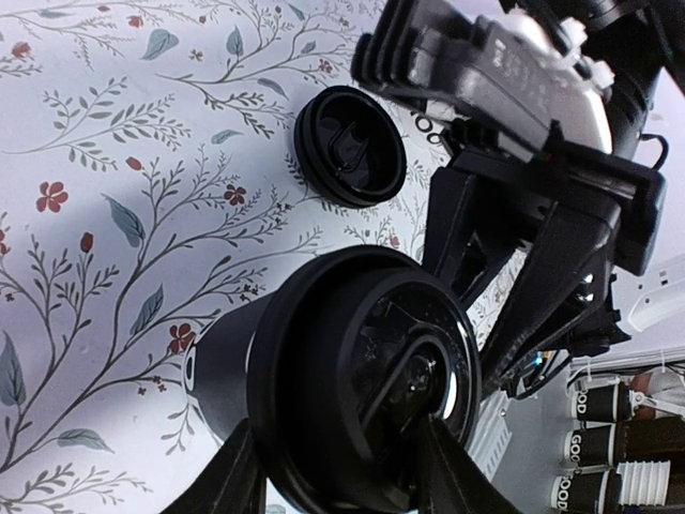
range to the spot at pixel <258, 190>:
22.0 cm.
camera depth of the spot at pixel <82, 227>:
14.4 cm.
depth of the spot at pixel <335, 171>:
22.3 cm.
the spot at pixel <269, 352> depth value:
8.0 cm.
nearer to lens (the spot at pixel <50, 206> / the spot at pixel <328, 160>):
The spot at pixel <50, 206>.
true distance the spot at pixel <50, 206> to the spot at pixel <244, 265>:
11.1 cm.
viewer distance to the spot at pixel <244, 265>:
20.2 cm.
